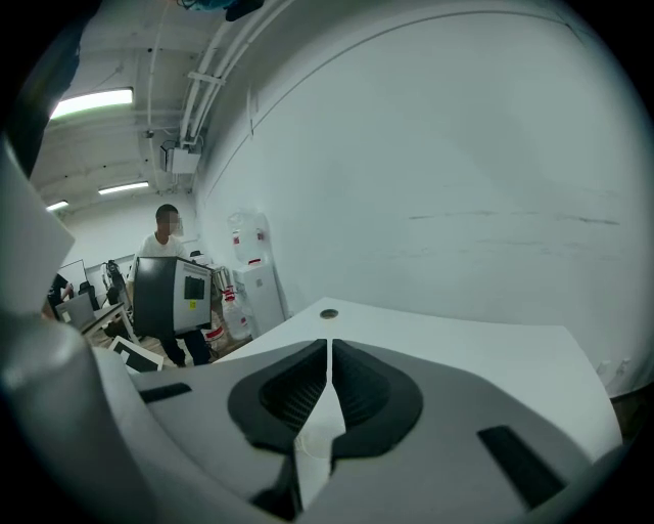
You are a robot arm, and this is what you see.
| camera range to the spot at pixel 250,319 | 50 in |
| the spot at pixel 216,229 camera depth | 93 in |
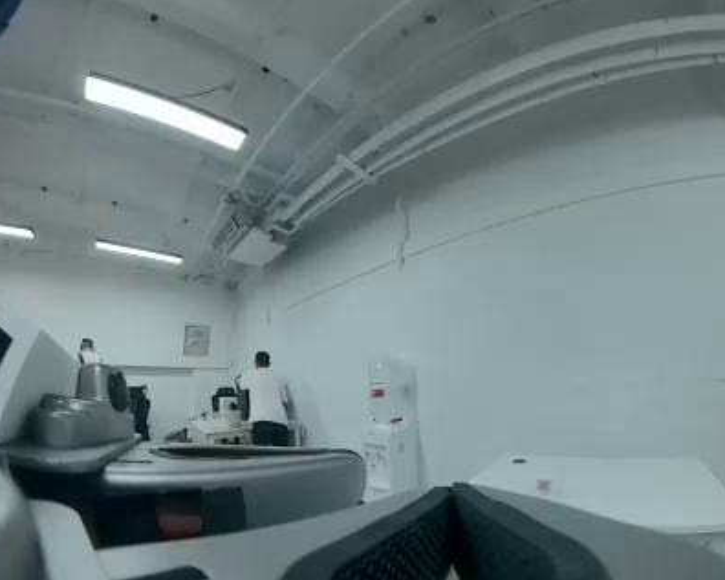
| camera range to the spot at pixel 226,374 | 199 in |
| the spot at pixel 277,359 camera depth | 145 in |
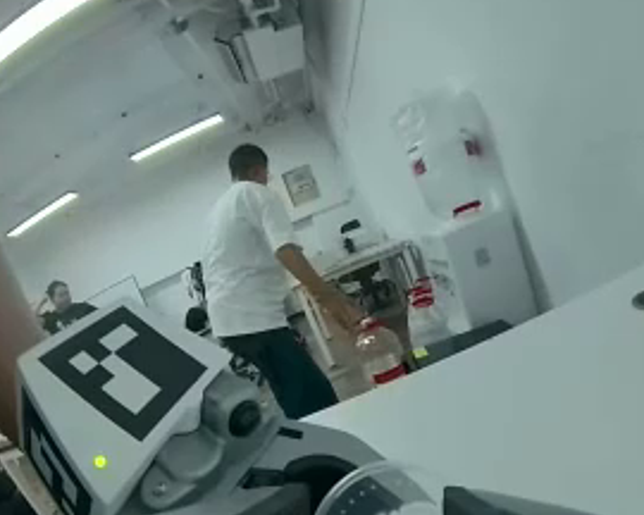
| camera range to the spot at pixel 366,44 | 82 in |
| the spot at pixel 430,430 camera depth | 12 in |
